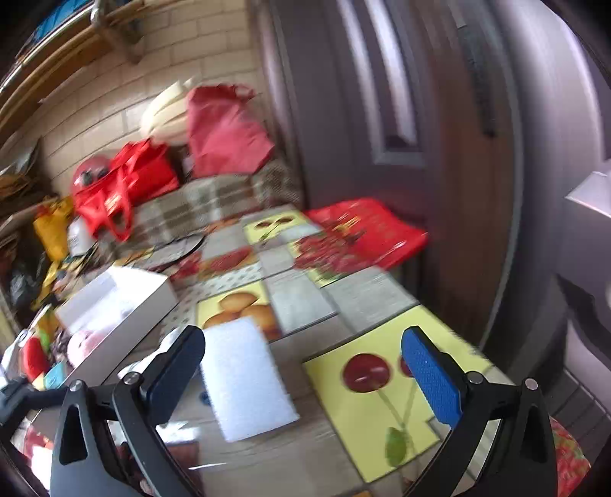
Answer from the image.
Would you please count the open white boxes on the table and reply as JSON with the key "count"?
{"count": 1}

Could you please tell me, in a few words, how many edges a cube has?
Twelve edges.

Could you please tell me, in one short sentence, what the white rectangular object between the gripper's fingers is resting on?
It is resting on the table with the fruit-patterned covering.

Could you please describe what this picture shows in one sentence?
A robot's gripper reaches over a table with a patterned, fruit-themed covering that holds a white rectangular object, an open white box of colourful items and several red bags, with a dark door and a pale brick-patterned wall behind.

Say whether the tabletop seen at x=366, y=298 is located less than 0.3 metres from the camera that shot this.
yes

